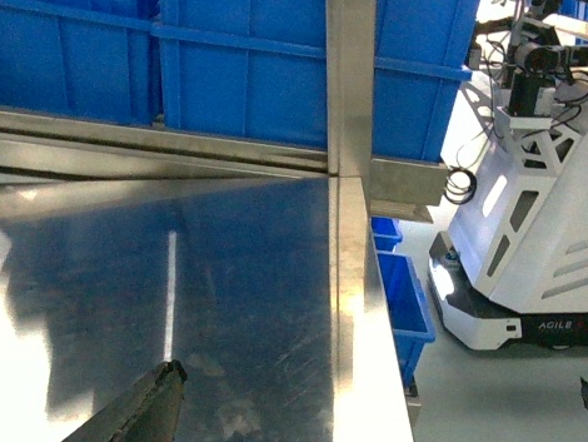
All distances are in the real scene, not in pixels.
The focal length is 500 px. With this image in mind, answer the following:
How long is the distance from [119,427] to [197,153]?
74.9cm

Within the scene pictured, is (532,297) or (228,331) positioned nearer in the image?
(228,331)

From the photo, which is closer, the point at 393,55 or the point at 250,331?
the point at 250,331

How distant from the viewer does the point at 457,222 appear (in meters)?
1.728

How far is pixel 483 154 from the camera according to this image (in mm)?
1619

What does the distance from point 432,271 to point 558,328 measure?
1.539 feet

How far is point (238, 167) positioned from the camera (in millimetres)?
788

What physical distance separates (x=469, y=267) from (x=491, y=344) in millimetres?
254

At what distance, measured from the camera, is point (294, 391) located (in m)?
0.371

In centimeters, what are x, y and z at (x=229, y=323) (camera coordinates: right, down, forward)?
(-5.8, 9.3, 45.1)

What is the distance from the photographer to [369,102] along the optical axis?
70.4cm

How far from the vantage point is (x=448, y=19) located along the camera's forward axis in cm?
73.2

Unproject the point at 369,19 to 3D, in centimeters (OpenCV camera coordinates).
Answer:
(9.8, -25.9, 65.8)

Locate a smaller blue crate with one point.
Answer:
(405,303)

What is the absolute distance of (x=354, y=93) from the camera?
2.298 feet

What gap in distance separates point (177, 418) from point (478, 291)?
1.580m

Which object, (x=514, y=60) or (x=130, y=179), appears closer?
(x=130, y=179)

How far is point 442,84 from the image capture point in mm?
772
